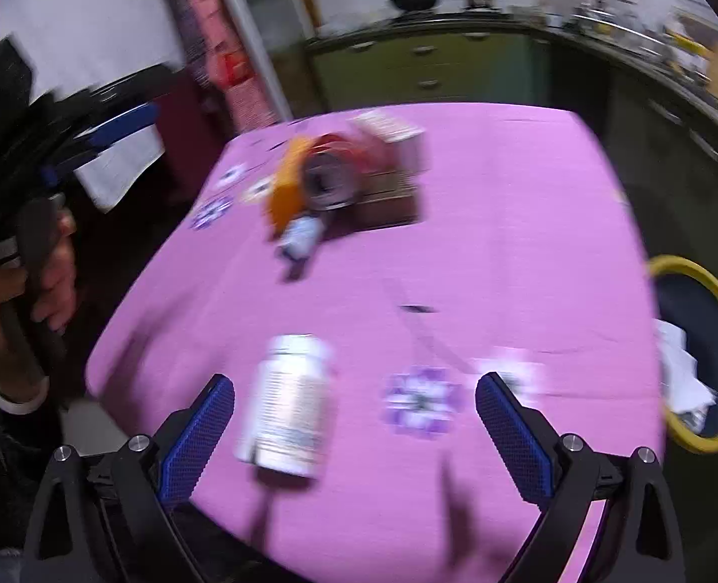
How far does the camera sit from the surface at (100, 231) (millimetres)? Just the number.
1082
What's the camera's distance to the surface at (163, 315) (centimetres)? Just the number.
28.7
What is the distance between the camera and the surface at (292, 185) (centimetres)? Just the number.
28.5
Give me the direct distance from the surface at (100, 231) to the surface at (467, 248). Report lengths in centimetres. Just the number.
159.9
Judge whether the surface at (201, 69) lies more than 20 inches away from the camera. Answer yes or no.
Yes
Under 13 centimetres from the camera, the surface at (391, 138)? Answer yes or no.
No
